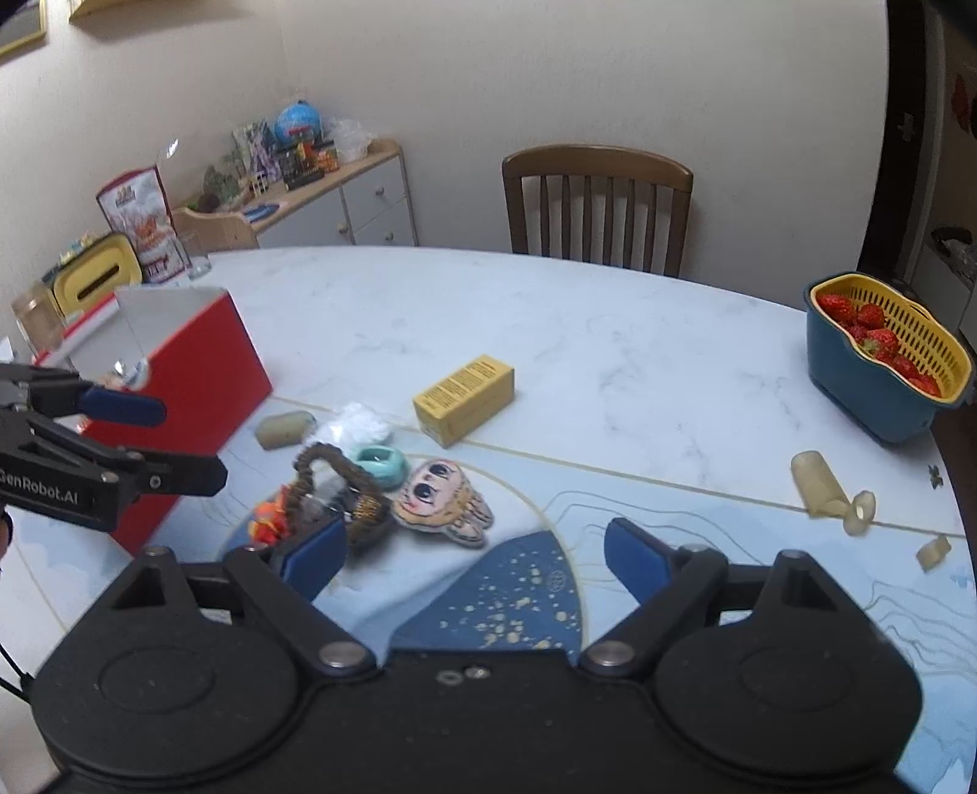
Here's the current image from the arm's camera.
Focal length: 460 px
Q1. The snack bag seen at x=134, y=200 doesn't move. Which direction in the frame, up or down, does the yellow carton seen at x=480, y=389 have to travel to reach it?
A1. Up

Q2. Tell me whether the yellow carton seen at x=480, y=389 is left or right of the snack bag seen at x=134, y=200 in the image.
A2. Right

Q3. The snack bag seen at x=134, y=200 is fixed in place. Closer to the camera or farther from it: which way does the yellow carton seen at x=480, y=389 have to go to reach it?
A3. Farther

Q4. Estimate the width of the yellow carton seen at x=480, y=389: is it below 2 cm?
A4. No

